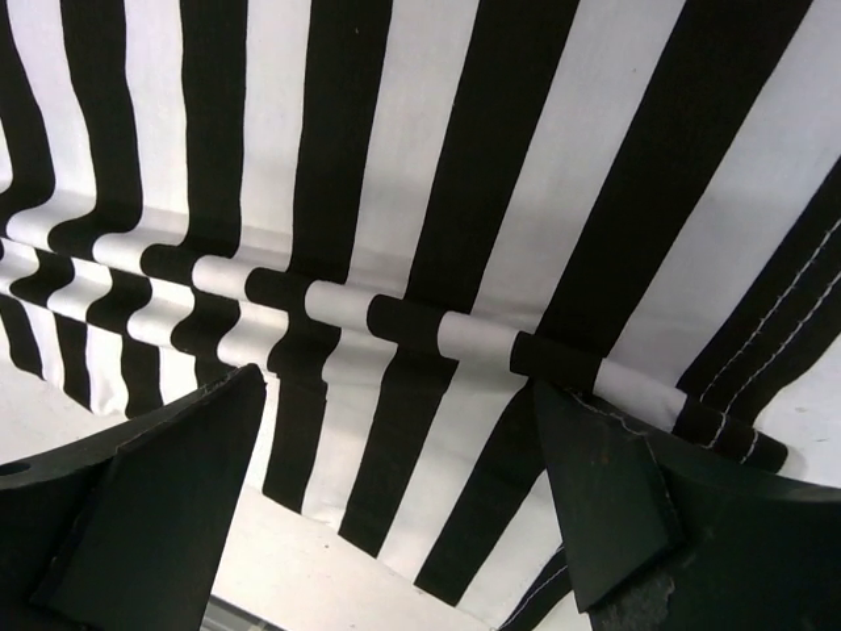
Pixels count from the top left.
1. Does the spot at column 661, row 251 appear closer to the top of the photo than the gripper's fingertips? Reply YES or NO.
YES
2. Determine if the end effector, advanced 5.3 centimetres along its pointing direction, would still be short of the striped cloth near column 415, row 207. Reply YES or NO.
NO
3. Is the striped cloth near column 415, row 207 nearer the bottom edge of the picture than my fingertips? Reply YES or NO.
NO
